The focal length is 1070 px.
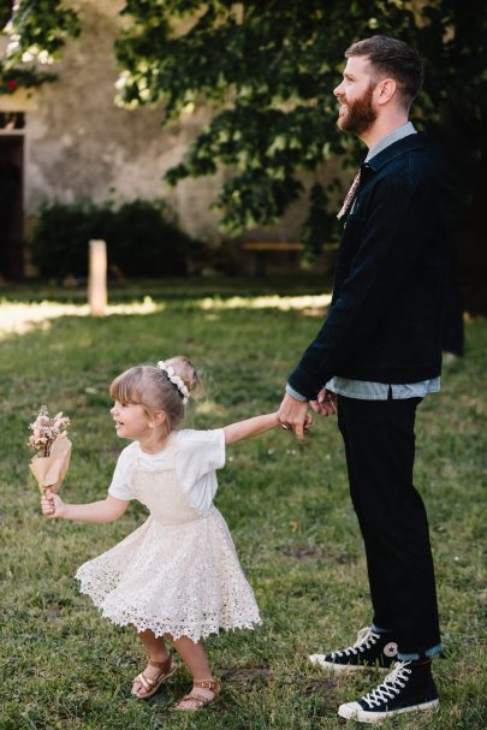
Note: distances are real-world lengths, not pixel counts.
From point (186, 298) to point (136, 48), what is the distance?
4003 mm

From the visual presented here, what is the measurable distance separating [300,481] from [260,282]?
12.2 metres

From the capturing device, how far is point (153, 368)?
345cm

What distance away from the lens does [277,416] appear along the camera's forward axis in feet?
11.0

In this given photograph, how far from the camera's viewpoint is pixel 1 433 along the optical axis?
7.16 m

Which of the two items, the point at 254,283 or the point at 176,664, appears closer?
the point at 176,664

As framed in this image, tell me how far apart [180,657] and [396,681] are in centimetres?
79

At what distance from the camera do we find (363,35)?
10578 mm

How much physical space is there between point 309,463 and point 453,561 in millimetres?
1813

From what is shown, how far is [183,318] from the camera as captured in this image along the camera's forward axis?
494 inches

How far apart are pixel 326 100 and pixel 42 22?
316 centimetres

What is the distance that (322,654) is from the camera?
3961 millimetres

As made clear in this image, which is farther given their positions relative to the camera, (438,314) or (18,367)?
(18,367)

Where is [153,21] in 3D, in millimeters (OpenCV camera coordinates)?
(-1009, -3849, 12000)

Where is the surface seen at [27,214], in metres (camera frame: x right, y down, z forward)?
(-3.83, -2.66, 18.95)

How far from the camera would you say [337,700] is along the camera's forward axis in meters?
3.62

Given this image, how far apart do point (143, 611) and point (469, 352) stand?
755cm

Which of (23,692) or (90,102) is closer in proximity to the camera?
(23,692)

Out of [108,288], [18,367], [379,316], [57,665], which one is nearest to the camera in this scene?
[379,316]

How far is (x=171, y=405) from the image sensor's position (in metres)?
3.42

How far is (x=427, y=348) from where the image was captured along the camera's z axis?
10.9 feet

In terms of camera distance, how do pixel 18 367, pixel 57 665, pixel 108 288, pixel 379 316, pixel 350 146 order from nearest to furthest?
1. pixel 379 316
2. pixel 57 665
3. pixel 18 367
4. pixel 350 146
5. pixel 108 288

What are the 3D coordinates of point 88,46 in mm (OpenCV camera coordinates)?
(-2688, -5521, 18578)
